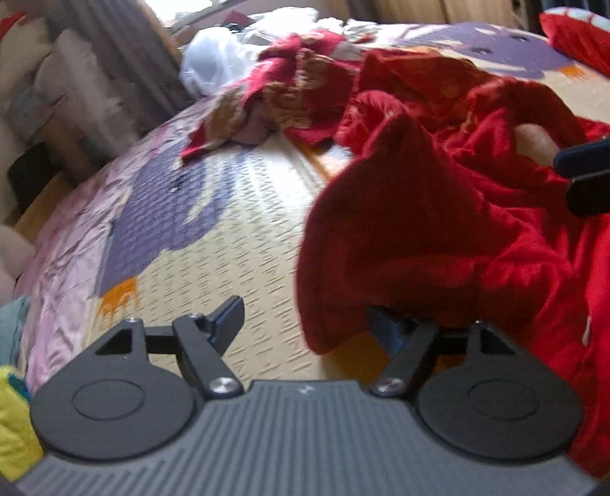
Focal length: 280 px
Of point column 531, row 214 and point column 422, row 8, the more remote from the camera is point column 422, row 8.
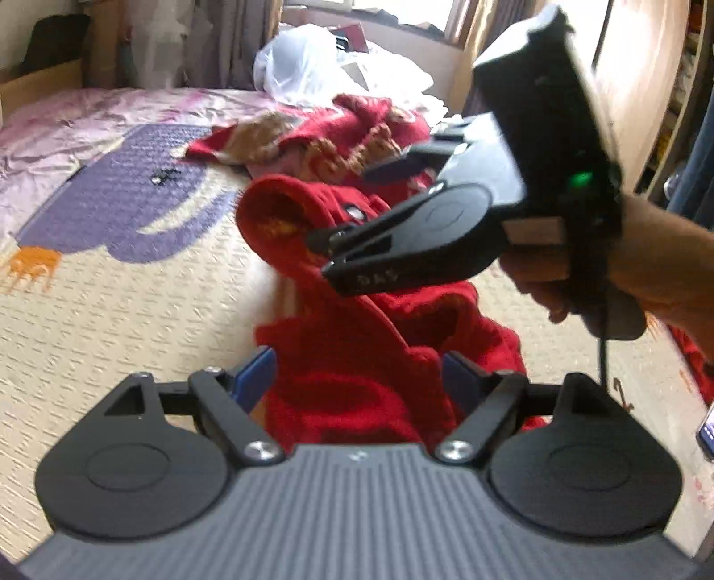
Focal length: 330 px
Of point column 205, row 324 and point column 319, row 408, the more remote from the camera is point column 205, row 324.
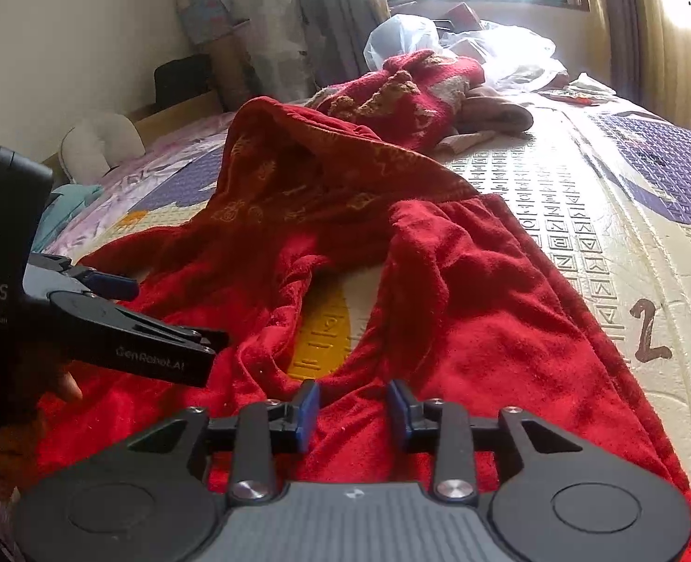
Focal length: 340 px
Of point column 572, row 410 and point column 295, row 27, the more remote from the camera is point column 295, row 27.
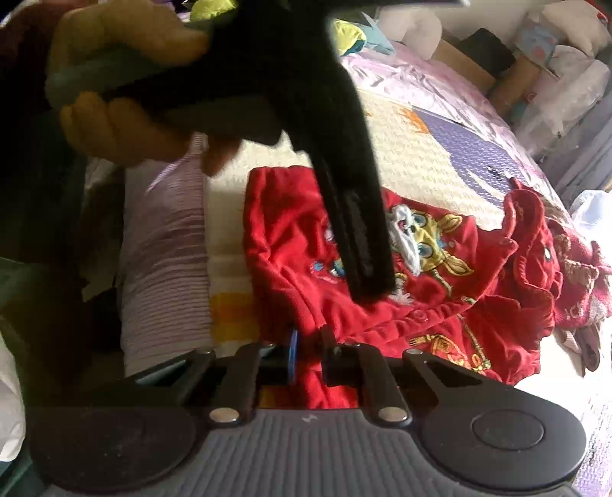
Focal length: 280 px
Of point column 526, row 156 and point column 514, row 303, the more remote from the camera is point column 526, row 156.
